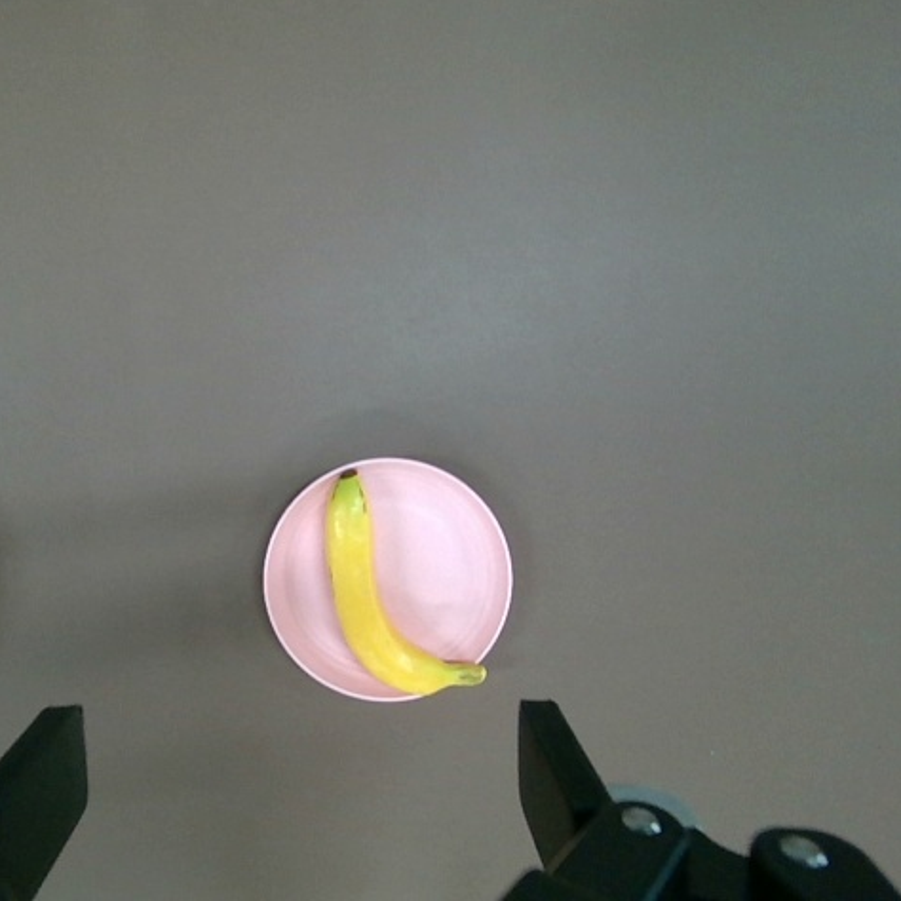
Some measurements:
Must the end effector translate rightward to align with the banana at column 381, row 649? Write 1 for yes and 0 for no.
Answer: 1
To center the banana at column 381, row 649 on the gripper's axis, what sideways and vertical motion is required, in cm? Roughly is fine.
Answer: It's 4 centimeters right and 15 centimeters down.
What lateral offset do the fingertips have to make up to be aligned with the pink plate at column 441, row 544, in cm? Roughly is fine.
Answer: 9 centimeters right, more or less.
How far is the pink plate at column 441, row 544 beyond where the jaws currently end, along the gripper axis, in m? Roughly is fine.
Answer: Around 0.43 meters to go.
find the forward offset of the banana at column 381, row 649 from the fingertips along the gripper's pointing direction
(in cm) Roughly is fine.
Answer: Approximately 40 centimeters.
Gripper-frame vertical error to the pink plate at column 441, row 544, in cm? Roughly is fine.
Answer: Move 7 centimeters down.
